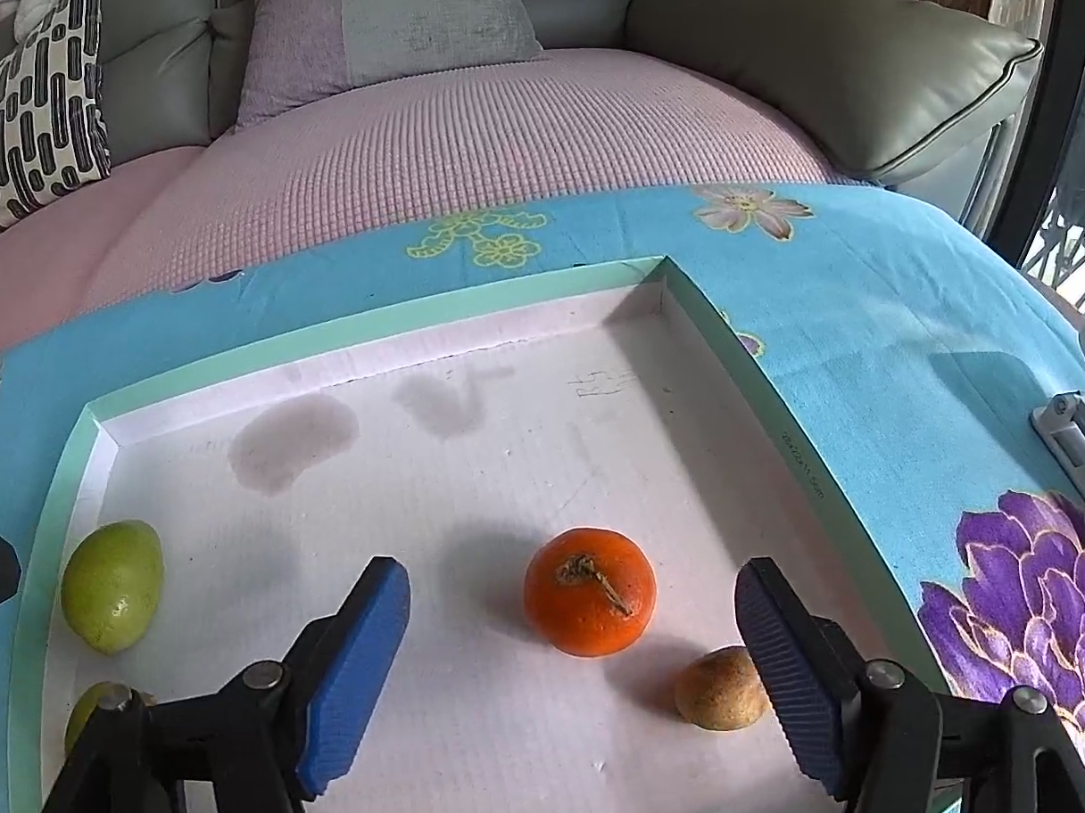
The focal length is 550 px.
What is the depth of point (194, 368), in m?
0.19
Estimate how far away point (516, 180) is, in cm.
35.8
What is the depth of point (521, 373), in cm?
21.9
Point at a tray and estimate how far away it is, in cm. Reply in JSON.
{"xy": [528, 806], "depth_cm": 11.7}
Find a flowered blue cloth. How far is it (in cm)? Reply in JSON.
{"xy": [900, 343], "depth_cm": 22.5}
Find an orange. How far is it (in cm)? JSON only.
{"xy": [588, 592], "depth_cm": 12.8}
